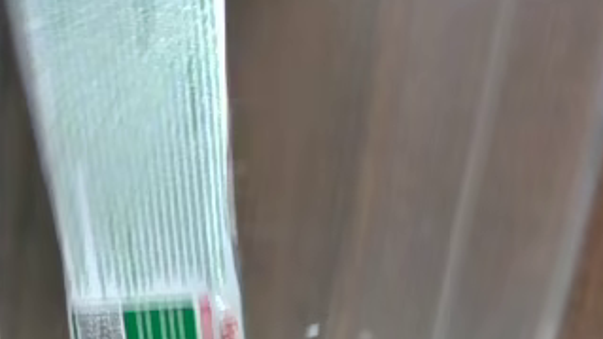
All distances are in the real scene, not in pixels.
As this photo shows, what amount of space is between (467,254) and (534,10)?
3.13 inches

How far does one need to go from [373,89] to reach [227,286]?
0.258 feet

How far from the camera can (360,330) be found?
213mm

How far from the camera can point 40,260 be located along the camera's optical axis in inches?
7.55

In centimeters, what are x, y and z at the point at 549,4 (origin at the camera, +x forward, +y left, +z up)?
(20.9, -7.5, 5.0)

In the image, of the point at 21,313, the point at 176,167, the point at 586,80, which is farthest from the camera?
the point at 586,80

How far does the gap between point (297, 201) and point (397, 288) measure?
1.83 inches

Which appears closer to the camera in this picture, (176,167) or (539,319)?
(176,167)

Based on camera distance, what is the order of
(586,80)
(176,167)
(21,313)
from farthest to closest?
(586,80)
(21,313)
(176,167)

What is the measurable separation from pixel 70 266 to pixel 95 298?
0.01 meters

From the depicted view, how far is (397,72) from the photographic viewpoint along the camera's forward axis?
203 mm

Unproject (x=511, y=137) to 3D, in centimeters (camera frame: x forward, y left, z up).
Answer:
(21.3, -6.7, 1.0)

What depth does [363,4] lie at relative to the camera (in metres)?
0.20

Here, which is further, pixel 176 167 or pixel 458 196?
pixel 458 196

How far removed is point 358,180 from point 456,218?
0.04 meters

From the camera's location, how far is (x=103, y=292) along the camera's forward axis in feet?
0.53

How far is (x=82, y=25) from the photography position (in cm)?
15.7

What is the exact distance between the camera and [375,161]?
0.21 meters

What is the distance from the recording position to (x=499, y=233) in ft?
0.71

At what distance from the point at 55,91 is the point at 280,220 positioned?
0.272 feet

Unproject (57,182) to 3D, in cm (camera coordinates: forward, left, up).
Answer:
(15.8, 6.6, -0.3)

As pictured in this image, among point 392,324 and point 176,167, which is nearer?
point 176,167

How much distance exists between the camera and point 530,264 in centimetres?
22.0
